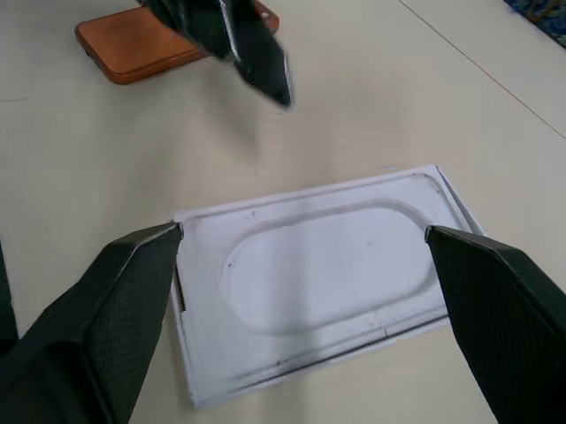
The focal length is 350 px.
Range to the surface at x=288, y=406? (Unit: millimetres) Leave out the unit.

153

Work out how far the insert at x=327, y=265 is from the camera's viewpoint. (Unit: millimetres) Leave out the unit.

185

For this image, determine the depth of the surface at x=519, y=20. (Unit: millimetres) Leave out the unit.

403

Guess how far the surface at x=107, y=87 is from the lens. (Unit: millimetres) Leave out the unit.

250

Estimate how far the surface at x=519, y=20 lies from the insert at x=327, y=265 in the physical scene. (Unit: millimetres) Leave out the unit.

420

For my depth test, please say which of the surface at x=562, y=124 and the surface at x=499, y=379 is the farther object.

surface at x=562, y=124

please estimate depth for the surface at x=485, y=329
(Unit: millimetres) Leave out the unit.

72

